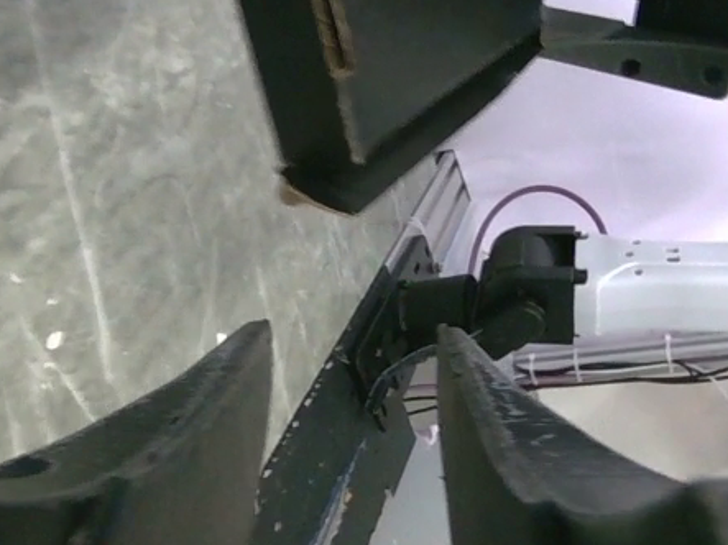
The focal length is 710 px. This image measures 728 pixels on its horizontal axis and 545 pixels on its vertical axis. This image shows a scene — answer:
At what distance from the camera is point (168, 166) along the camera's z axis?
36.2 centimetres

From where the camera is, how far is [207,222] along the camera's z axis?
38.5 centimetres

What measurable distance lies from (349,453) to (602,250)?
228 millimetres

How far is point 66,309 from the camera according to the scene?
0.292 metres

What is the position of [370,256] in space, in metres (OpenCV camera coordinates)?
(0.006, -0.013, 0.568)

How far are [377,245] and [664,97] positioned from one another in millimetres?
361

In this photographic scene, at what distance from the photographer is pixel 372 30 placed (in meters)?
0.180

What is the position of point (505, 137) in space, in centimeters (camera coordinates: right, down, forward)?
(15.9, -15.2, 78.9)

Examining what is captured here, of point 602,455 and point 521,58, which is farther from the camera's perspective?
point 521,58

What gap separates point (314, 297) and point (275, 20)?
0.314m

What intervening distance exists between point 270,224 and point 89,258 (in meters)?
0.148

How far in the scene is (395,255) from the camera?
0.608 meters

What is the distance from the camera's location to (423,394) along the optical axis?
1.894 feet

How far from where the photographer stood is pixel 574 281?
0.485 meters

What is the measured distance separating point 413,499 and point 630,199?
429mm

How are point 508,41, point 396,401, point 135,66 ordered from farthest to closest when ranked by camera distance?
point 396,401
point 135,66
point 508,41

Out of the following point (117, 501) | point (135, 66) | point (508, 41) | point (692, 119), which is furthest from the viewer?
point (692, 119)

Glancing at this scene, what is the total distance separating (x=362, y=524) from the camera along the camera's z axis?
1.556ft

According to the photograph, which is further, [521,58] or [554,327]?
[554,327]

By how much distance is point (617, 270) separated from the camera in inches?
19.12

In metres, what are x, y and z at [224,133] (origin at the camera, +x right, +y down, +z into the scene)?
(-0.081, -0.081, 0.413)

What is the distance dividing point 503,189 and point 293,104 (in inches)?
26.23

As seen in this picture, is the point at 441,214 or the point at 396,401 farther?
the point at 441,214
